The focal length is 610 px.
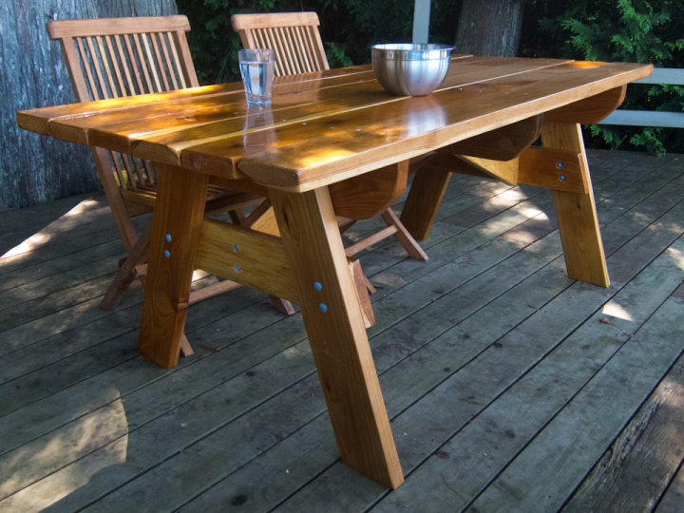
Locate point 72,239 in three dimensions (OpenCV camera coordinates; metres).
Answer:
(-1.33, -0.08, 3.04)

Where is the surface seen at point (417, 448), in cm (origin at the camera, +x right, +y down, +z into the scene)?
(20, 50, 160)

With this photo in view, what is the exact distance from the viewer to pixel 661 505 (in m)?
1.41

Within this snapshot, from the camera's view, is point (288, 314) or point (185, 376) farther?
point (288, 314)

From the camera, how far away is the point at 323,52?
288cm

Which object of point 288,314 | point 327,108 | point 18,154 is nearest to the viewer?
point 327,108

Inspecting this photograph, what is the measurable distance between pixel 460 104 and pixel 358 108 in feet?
0.94

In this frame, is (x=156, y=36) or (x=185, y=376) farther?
(x=156, y=36)

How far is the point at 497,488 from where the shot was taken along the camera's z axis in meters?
1.46

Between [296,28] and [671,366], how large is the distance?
2.02 m

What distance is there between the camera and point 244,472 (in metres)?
1.51

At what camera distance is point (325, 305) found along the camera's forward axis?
4.56 feet

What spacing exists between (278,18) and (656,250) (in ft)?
6.65

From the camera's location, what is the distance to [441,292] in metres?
2.46

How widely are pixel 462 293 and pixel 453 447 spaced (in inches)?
37.2

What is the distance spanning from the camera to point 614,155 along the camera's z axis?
4.73 meters

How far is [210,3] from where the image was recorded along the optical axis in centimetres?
525

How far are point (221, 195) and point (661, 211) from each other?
2.55 meters

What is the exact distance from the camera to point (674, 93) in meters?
4.70

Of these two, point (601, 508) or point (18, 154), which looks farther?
point (18, 154)

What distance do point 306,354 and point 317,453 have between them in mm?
480

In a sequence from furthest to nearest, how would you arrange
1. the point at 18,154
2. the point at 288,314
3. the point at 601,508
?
the point at 18,154, the point at 288,314, the point at 601,508

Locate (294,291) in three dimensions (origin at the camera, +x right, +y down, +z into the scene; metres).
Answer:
(-0.12, 0.08, 1.49)
